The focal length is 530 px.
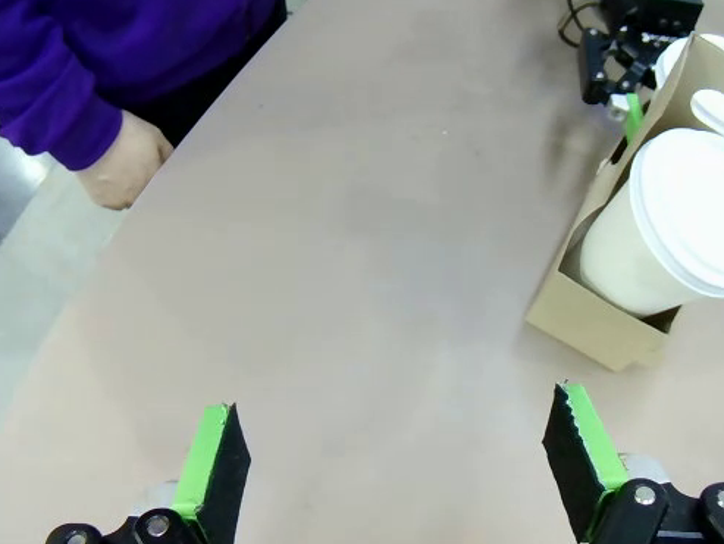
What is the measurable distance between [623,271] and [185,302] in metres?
0.326

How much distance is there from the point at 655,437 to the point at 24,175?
2009 millimetres

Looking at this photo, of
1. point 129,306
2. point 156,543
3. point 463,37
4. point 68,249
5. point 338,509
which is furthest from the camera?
point 68,249

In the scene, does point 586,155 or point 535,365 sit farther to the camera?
point 586,155

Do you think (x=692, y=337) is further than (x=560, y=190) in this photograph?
No

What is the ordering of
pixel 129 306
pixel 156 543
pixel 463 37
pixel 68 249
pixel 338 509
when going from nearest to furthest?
pixel 156 543 < pixel 338 509 < pixel 129 306 < pixel 463 37 < pixel 68 249

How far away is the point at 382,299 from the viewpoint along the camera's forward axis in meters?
0.406

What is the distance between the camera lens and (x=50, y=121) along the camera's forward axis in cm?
39.3

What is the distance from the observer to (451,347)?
38.5 cm

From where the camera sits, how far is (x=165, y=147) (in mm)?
536

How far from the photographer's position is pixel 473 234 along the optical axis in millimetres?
420

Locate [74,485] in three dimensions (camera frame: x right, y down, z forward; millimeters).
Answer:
(-234, 173, 364)

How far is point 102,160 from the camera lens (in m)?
0.471

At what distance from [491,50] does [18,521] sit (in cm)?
62.9

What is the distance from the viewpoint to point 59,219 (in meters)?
1.591

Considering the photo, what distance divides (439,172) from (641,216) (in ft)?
0.763

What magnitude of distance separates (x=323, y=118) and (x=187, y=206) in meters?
0.150

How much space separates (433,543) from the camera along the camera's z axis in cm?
33.0

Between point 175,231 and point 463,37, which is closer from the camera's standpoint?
point 175,231

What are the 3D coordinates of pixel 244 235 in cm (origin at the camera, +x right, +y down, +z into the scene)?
(-9.9, -3.0, 44.0)

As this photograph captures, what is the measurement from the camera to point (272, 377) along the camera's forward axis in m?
0.389

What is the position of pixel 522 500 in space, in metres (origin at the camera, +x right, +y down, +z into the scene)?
(0.111, 0.158, 0.335)

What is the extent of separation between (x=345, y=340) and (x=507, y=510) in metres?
0.171
